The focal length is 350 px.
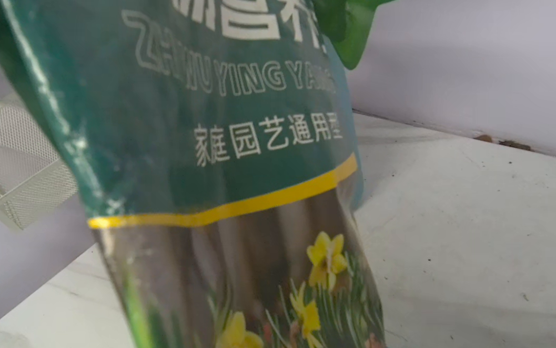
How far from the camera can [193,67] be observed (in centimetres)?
9.8

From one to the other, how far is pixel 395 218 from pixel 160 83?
38.8 centimetres

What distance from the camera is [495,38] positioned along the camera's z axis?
0.43 meters

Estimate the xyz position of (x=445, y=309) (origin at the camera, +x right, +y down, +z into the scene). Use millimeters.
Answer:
(140, 112, 345)

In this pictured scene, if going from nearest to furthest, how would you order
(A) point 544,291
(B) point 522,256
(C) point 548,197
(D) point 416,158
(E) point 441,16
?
(A) point 544,291, (B) point 522,256, (C) point 548,197, (E) point 441,16, (D) point 416,158

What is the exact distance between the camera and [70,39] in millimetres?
59

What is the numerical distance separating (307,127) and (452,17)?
14.84 inches

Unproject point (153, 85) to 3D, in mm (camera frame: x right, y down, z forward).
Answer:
(-28, -19, 77)

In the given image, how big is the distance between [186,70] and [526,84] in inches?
17.39

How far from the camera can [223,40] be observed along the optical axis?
117 mm

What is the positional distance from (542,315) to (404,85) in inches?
11.66

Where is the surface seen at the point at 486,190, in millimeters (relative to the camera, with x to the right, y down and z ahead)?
(213, 19, 439)

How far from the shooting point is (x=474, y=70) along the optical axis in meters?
0.47

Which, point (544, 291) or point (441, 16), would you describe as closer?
point (544, 291)

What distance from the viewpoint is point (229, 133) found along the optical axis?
0.364 ft

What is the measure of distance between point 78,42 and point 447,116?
522 mm

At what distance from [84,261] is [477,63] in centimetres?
54.3

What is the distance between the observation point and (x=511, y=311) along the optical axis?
0.34 m

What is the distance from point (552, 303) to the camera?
33.8 centimetres

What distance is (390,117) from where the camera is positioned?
576mm

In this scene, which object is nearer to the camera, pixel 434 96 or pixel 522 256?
pixel 522 256

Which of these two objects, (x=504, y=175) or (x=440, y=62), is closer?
(x=504, y=175)

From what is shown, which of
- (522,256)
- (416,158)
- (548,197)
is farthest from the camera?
(416,158)
